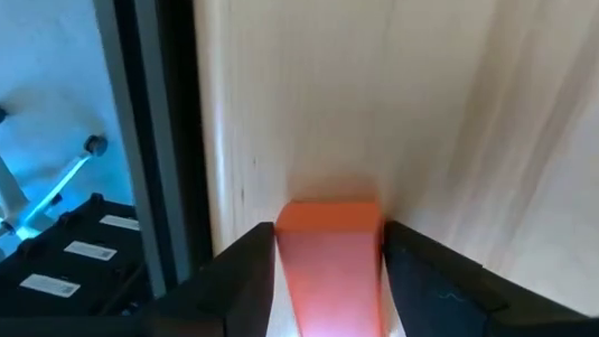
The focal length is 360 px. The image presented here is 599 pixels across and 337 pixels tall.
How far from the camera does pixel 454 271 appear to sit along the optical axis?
7.4cm

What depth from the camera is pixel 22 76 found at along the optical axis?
1.08 meters

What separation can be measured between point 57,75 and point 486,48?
4.065 feet

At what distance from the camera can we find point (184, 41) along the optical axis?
102mm

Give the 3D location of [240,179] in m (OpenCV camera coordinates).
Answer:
(-0.019, 0.004, 0.117)

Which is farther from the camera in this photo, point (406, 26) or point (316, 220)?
point (316, 220)

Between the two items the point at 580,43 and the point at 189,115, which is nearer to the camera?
the point at 580,43

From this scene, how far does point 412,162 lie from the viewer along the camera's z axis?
97 mm

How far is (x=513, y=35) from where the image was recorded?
0.08 metres

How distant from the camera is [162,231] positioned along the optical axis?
0.14m

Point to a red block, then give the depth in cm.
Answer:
[327,269], 10.6 cm

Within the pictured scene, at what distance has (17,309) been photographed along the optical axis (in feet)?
0.84

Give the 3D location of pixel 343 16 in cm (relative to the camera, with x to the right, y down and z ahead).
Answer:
(1.0, -3.5, 8.5)

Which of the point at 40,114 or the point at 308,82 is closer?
the point at 308,82

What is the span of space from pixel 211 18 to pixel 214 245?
0.268 ft

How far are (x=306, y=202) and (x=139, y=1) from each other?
0.234 ft

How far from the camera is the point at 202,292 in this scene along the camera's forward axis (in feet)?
0.21

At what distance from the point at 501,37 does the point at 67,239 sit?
1.176 ft
